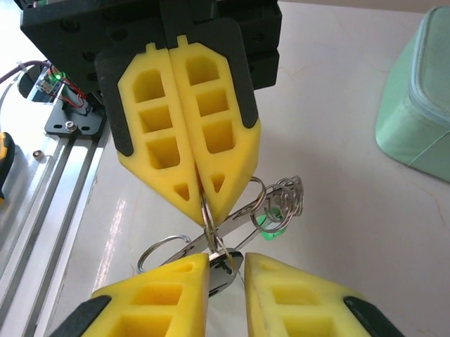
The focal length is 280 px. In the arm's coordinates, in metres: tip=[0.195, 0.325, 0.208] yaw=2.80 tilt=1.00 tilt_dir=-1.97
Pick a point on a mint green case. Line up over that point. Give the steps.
Mint green case: at (415, 105)
Where the gripper would land: (209, 306)
Error right in the picture ~ 0.216 m
Error up in the picture ~ 0.193 m
Picture right, in the arm's axes = (cos(yaw), sin(yaw)) = (cos(2.80), sin(2.80)) = (-0.942, 0.335)
Picture up, in the arm's axes = (-sin(yaw), cos(yaw)) = (-0.335, -0.942)
Move = error right * picture right + error up * picture up = 0.216 * (-0.942, 0.335) + 0.193 * (-0.335, -0.942) = (-0.268, -0.109) m
Goal = tip + move = (0.195, 0.325) + (-0.268, -0.109) = (-0.073, 0.216) m
Length of the move = sqrt((-0.268)**2 + (-0.109)**2) = 0.289 m
Lined up to begin with (within 0.02 m)? 0.289 >= 0.02, so no
